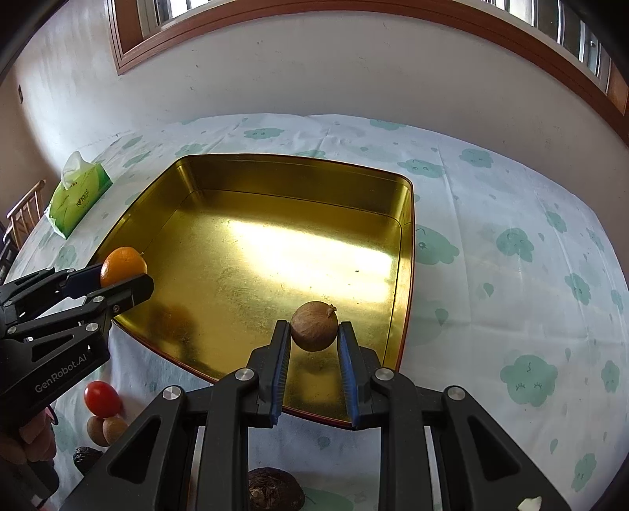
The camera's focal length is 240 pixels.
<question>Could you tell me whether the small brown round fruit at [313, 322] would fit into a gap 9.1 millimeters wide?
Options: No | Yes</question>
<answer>No</answer>
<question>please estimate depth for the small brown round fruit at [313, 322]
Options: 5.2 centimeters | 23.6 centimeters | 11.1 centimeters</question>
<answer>11.1 centimeters</answer>
